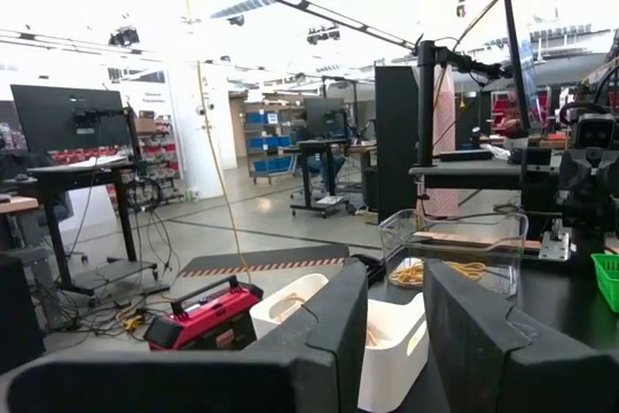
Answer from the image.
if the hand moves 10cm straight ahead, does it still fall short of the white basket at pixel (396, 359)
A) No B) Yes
B) Yes
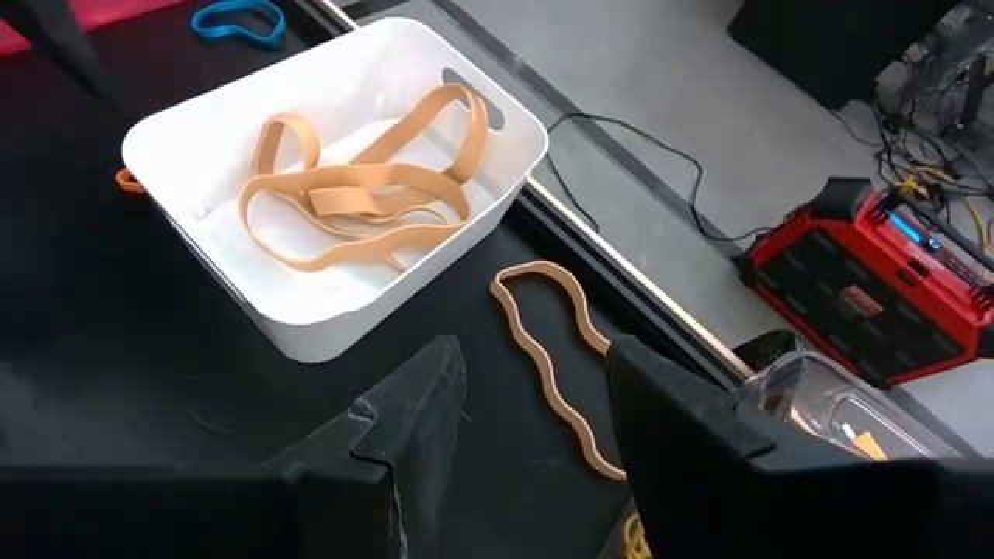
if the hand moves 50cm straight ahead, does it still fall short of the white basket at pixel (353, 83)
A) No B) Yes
A) No
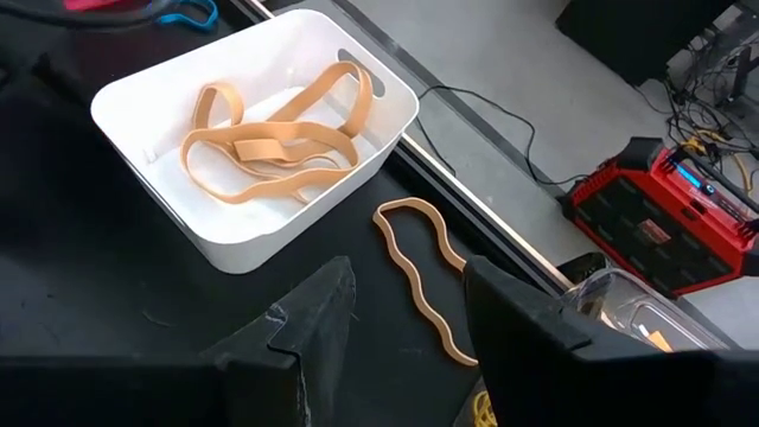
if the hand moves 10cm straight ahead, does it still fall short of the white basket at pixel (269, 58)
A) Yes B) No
A) Yes
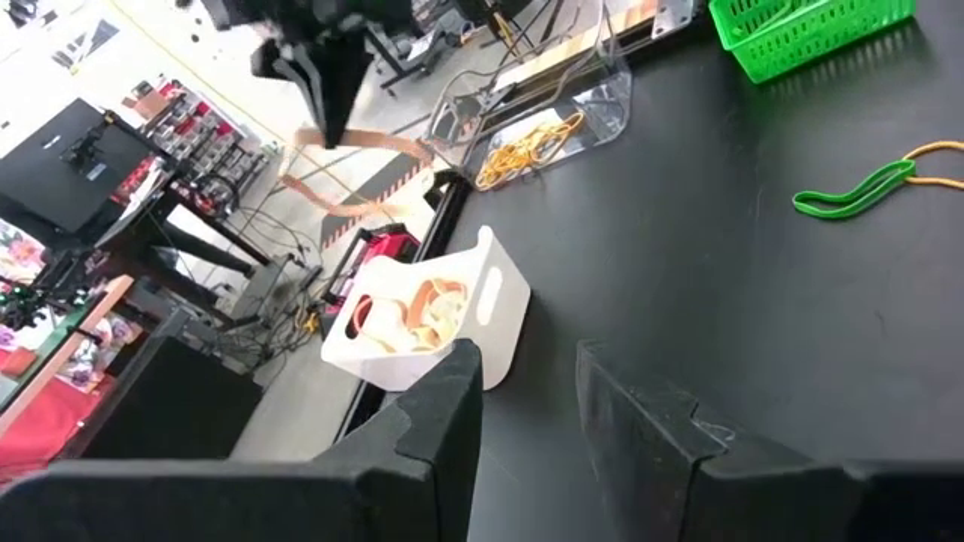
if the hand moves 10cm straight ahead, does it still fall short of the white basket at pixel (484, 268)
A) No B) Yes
B) Yes
